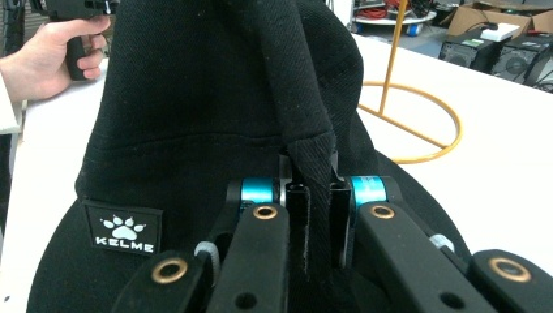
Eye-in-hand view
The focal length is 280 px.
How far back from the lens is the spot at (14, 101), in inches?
14.1 inches.
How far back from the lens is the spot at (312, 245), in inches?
3.5 inches.
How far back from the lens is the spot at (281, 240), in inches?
2.5 inches.
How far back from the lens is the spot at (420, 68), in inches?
15.8 inches.
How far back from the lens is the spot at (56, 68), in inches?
14.2 inches.
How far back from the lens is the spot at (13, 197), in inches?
9.2 inches.
